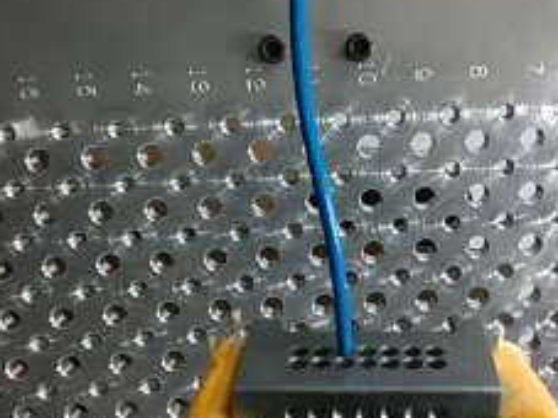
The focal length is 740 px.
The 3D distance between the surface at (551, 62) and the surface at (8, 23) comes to 19 centimeters.
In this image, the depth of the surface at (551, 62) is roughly 26 centimeters.
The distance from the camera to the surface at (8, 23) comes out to 27 centimeters.
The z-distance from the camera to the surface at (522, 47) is 26 centimeters.
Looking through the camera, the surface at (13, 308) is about 29 centimeters away.
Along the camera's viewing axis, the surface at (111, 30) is 27 centimeters out.
